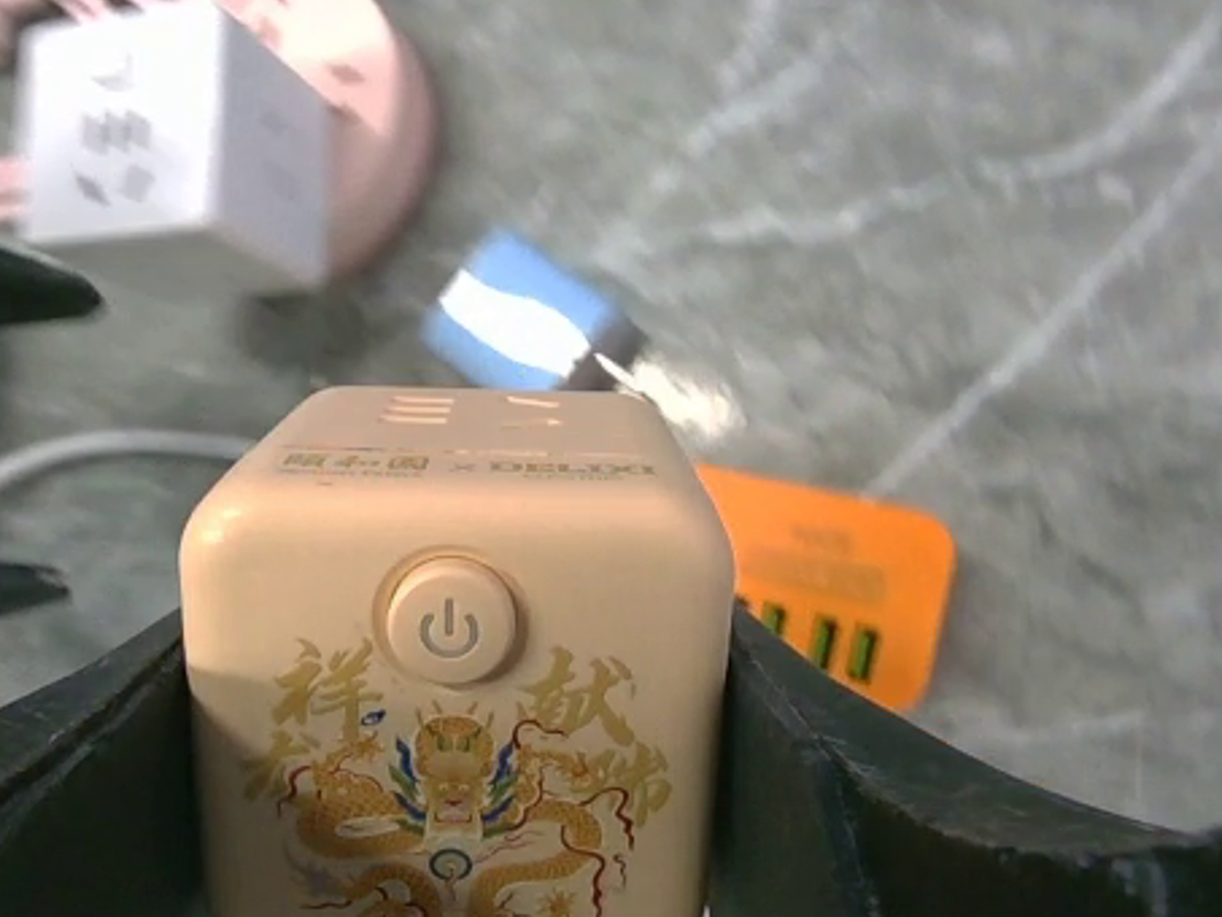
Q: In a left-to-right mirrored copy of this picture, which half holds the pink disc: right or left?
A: right
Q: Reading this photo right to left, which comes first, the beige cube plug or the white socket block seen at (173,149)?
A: the beige cube plug
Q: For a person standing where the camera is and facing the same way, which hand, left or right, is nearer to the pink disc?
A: left
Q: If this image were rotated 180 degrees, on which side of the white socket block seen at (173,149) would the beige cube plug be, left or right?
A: left
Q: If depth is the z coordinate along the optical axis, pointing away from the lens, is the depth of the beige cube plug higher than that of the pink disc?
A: no
